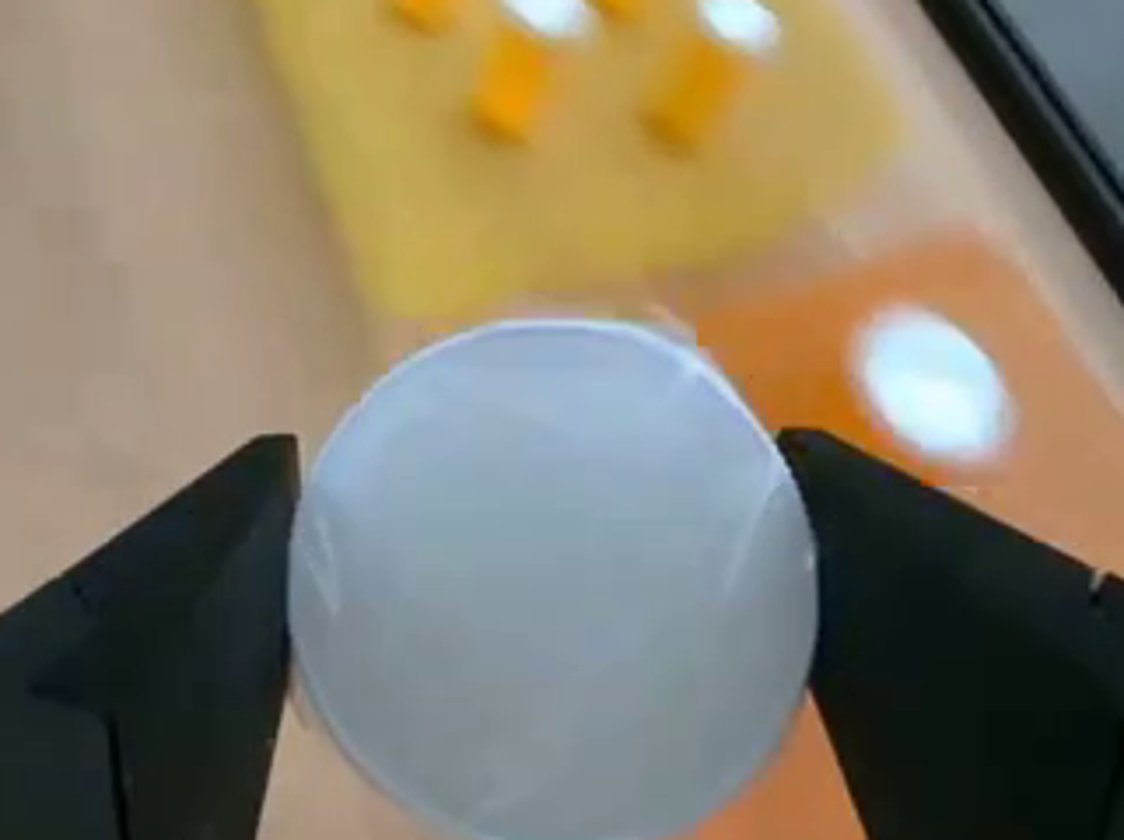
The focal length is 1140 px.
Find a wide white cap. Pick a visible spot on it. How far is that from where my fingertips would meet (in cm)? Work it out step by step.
Where the fingertips would meet: pixel (530, 476), depth ≈ 10.9 cm
Wide white cap: pixel (547, 572), depth ≈ 9.1 cm
Forward = object depth − fingertip depth = 9.1 − 10.9 = -1.8 cm
Right of the fingertips ≈ 0.0 cm
Down from the fingertips ≈ 0.5 cm
Straight-line distance = √(forward² + right² + down²) = √((-1.8)² + 0.0² + 0.5²) = 1.9 cm
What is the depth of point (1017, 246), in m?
0.45
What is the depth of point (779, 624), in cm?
9.1
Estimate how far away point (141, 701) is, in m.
0.06
